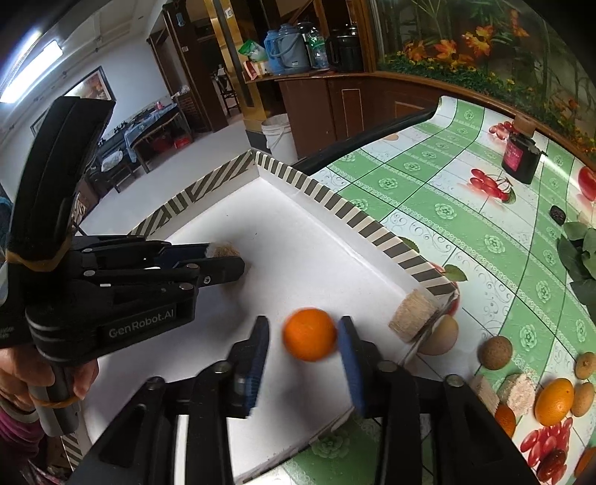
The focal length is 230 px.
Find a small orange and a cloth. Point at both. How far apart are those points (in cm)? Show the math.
Small orange: pixel (309, 330), depth ≈ 11.9 cm
Cloth: pixel (135, 130), depth ≈ 222.3 cm
Gap in the image plane ≈ 307.0 cm
Depth gap = 222.3 - 11.9 = 210.4 cm
Distance = √(gap in the image plane² + depth gap²) = √(307.0² + 210.4²) = 372.2 cm
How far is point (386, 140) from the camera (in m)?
0.276
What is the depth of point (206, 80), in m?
2.350
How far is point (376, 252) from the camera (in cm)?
14.8
